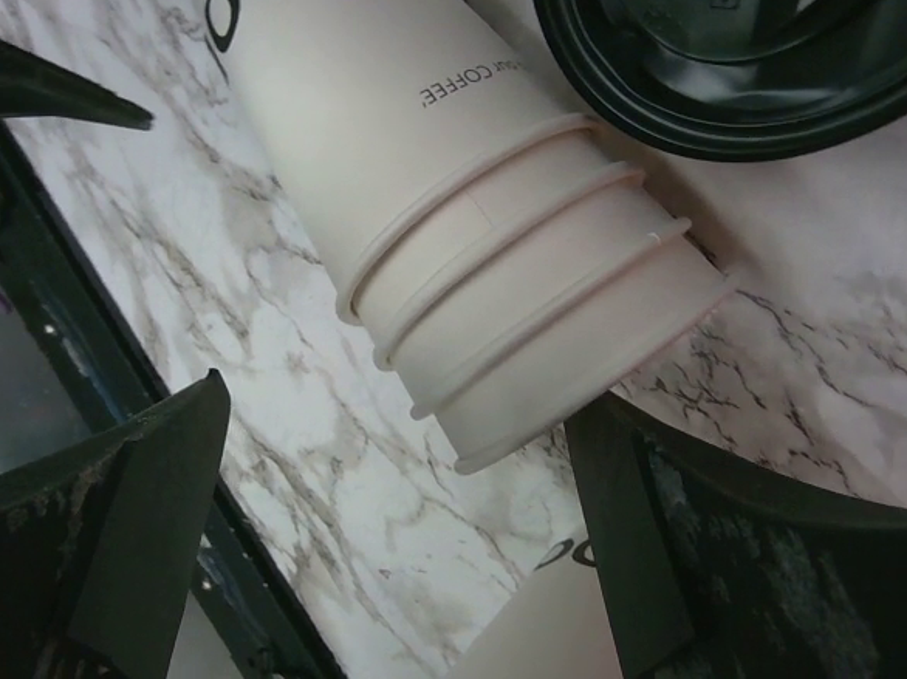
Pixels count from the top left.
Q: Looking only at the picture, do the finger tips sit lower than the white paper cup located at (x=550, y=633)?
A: No.
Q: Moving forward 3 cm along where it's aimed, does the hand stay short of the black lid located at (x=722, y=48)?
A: Yes
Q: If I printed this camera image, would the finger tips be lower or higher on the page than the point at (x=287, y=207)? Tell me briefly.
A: The finger tips are lower in the camera image.
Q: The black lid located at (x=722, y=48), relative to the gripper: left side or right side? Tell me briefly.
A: right
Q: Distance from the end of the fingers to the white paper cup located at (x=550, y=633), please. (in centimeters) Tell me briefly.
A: 9.5 cm away.
